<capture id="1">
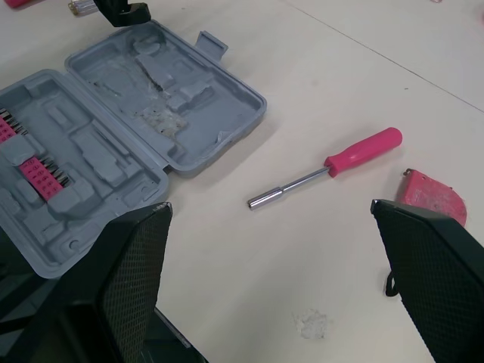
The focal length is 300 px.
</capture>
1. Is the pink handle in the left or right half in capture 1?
right
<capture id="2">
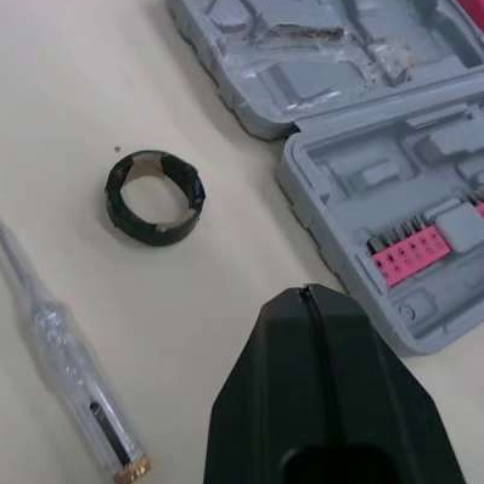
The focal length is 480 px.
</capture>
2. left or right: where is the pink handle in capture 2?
right
